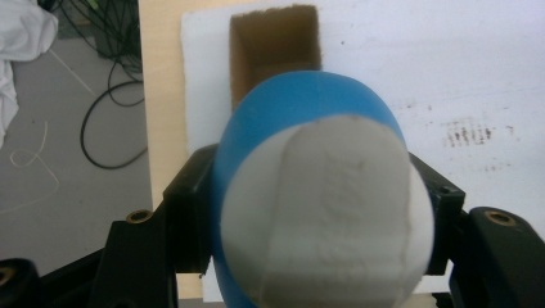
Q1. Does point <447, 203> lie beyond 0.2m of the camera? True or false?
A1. False.

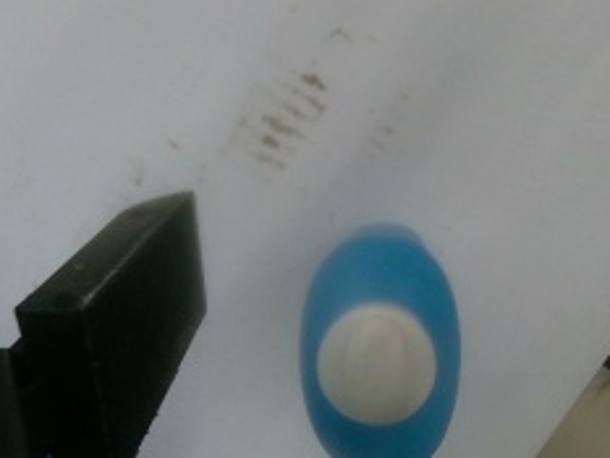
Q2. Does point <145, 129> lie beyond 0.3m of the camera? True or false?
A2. True.

